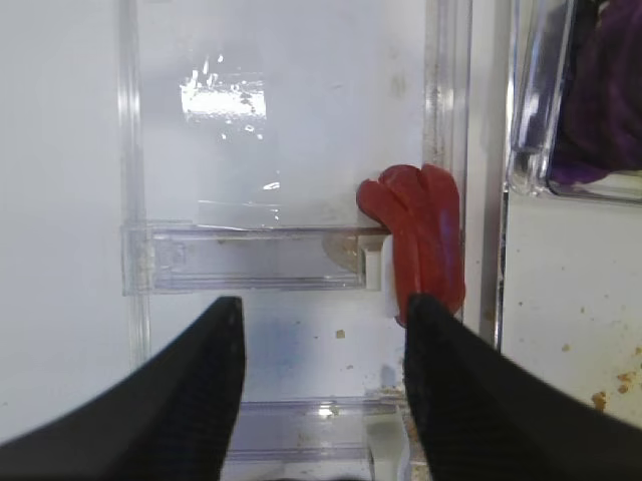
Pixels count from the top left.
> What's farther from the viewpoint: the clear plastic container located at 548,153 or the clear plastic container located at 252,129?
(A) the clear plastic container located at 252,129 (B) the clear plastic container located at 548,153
(A) the clear plastic container located at 252,129
